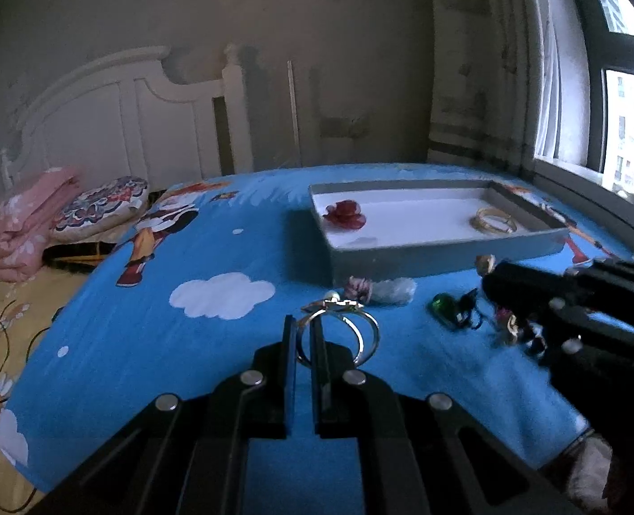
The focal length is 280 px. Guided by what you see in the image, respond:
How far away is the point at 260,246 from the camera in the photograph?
278mm

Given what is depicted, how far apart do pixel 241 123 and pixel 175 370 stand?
935 mm

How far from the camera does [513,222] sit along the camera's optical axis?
0.286m

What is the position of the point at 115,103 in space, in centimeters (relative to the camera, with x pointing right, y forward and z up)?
(-79.6, 75.2, 62.2)

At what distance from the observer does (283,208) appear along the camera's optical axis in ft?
1.206

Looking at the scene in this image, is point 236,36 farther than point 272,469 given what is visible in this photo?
Yes

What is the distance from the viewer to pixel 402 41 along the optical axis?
79.1cm

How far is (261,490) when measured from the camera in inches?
3.44

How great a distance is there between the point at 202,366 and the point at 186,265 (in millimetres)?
134

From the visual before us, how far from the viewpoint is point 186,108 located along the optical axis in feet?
2.729

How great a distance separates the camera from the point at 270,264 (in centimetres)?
24.8

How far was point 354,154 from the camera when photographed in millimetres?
1018

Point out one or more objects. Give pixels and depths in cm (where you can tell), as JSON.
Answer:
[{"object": "blue bedsheet", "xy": [170, 351], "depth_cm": 15.9}, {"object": "silver double bangle", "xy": [332, 306]}, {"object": "pink blanket", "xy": [14, 230]}, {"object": "cushion", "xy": [103, 206], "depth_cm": 57.9}, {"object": "clear packet", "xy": [394, 291]}, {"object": "grey tray", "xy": [438, 255], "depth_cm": 20.9}]

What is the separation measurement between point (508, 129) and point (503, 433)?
75.9 cm

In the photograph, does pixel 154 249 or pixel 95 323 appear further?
pixel 154 249

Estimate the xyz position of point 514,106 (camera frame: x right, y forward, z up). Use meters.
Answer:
(0.515, 0.494, 0.385)

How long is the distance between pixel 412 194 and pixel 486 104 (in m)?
0.612

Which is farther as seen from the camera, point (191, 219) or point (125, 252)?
point (191, 219)
